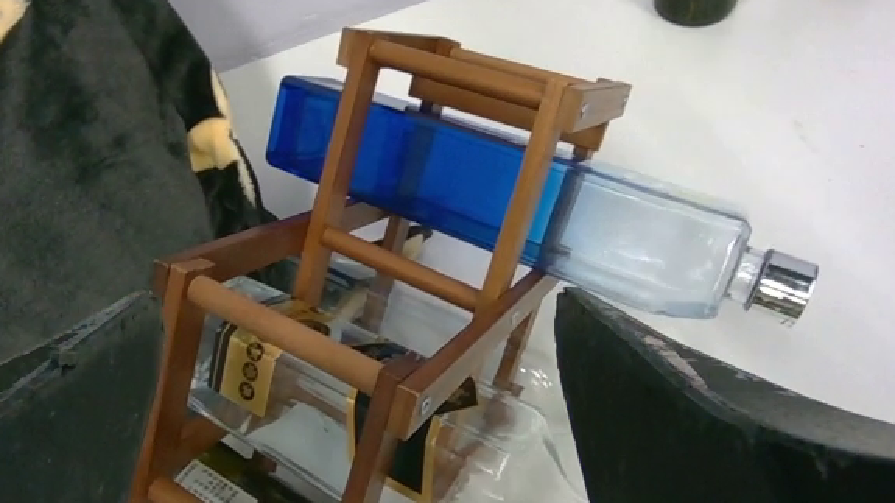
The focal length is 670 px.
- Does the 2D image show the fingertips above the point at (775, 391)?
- Yes.
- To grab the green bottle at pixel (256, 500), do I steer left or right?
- My answer: left.
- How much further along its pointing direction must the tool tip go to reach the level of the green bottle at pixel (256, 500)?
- About 23 mm.
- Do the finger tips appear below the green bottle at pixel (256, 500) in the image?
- No.
